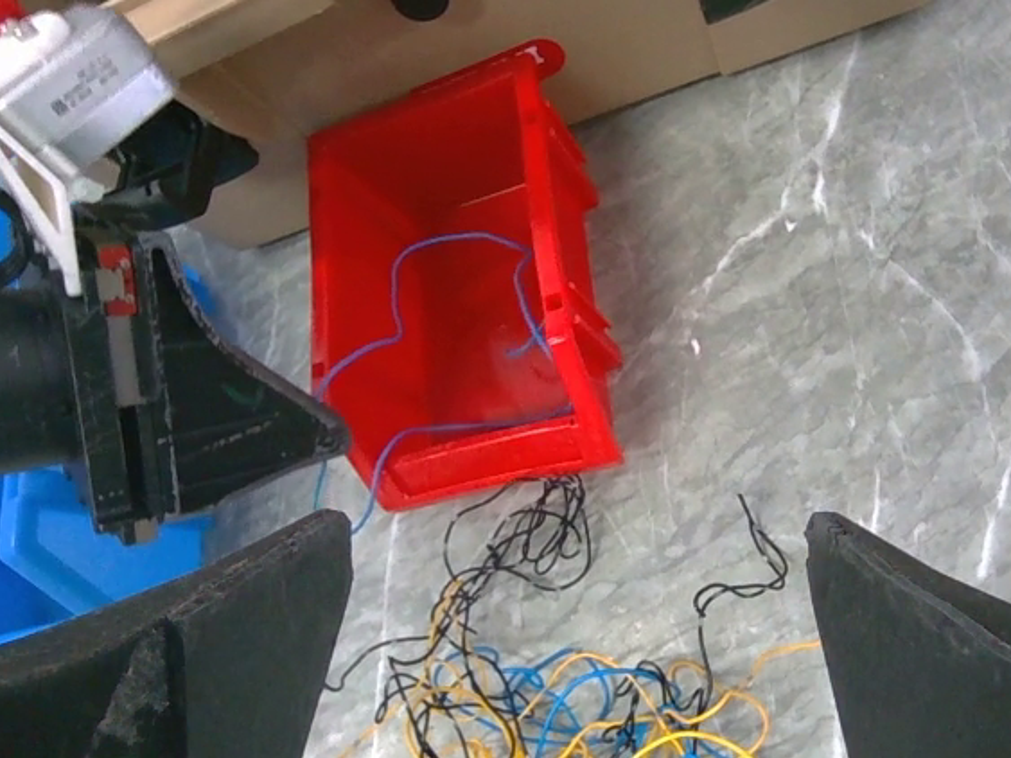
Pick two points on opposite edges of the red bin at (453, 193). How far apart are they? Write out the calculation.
True size ≈ 18.4 cm
Edges: (414, 92), (497, 484)
Size in pixels = √((497 - 414)² + (484 - 92)²) = 401 px
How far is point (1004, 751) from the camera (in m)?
0.075
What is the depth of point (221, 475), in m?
0.285
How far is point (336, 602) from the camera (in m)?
0.141
